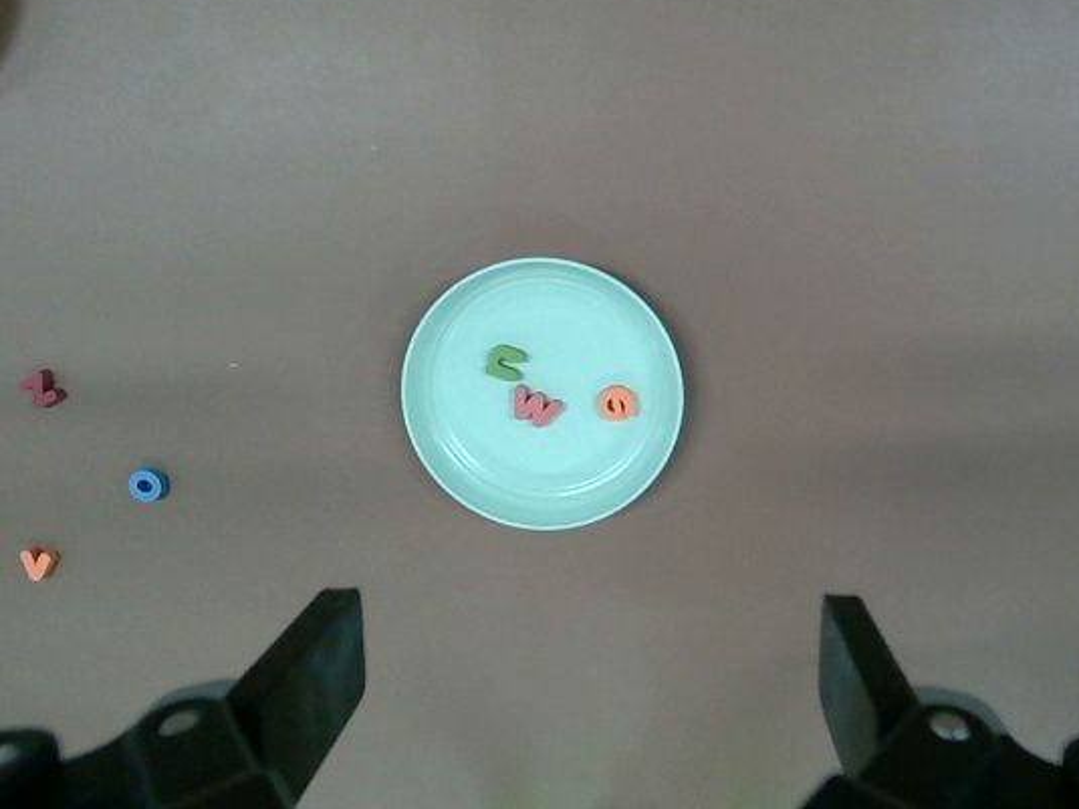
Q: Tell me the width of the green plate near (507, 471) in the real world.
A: 199 mm
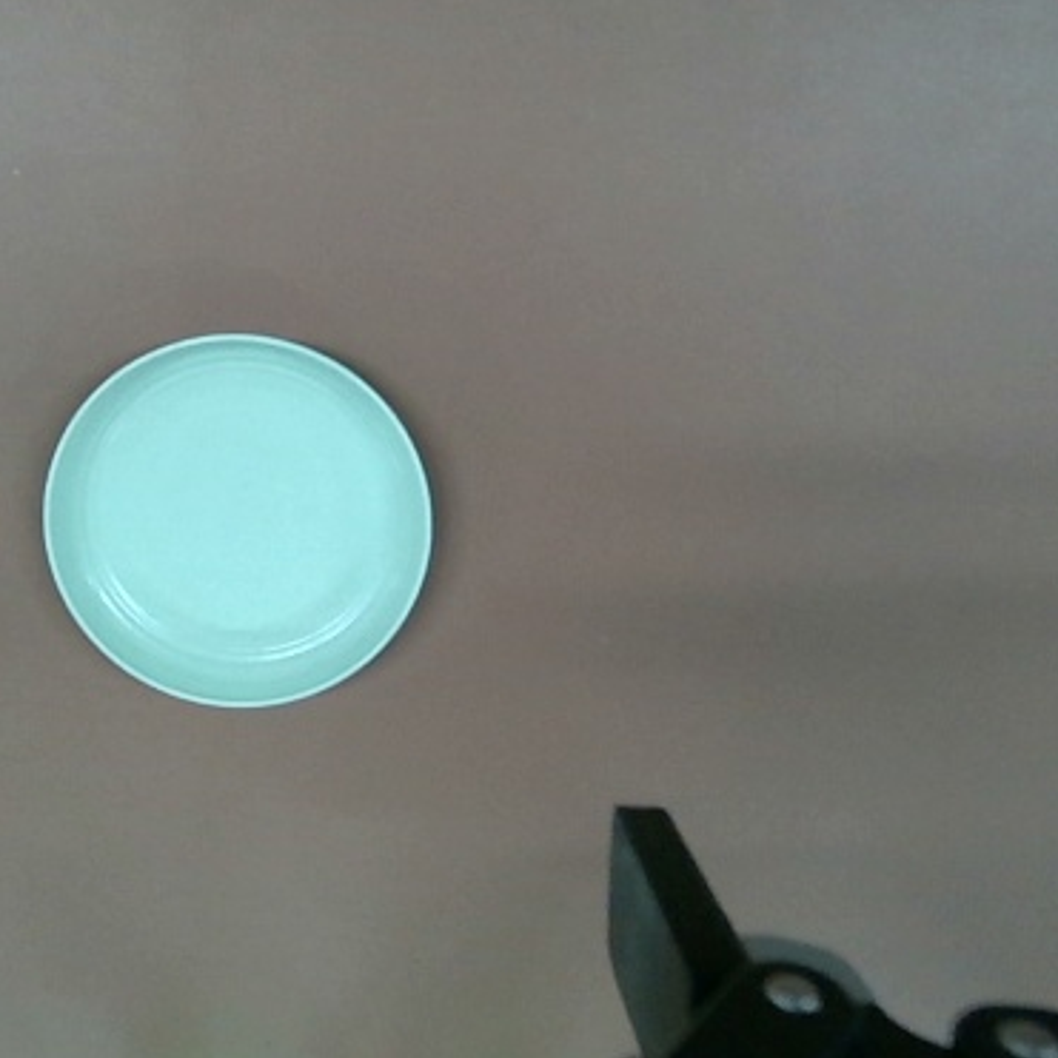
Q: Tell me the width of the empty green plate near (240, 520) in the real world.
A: 200 mm
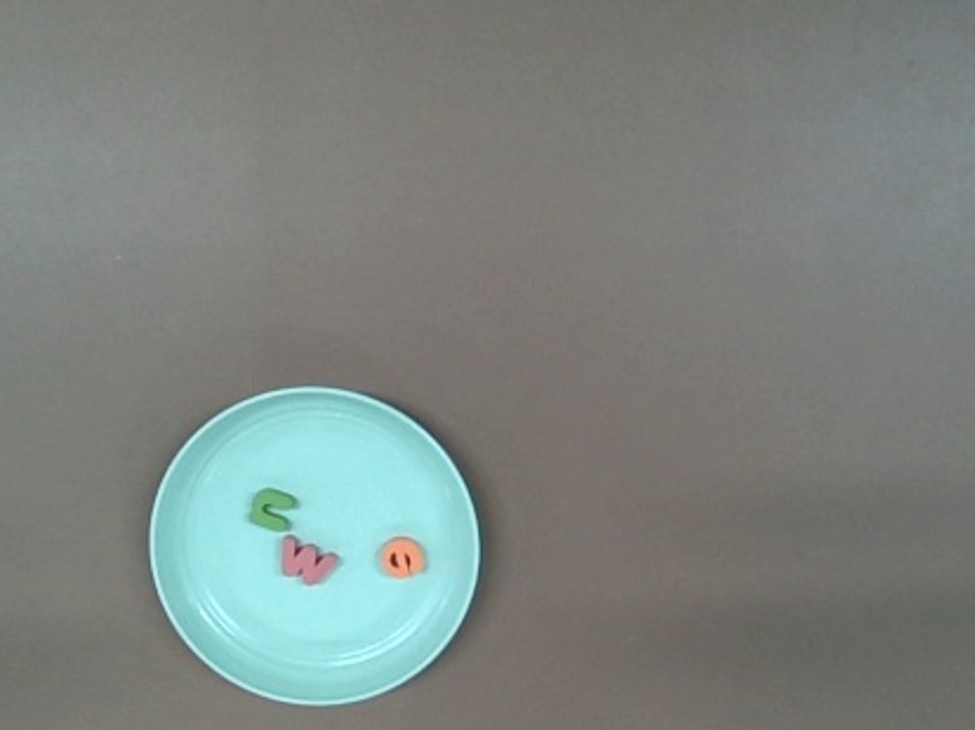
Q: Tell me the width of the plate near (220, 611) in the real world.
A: 200 mm
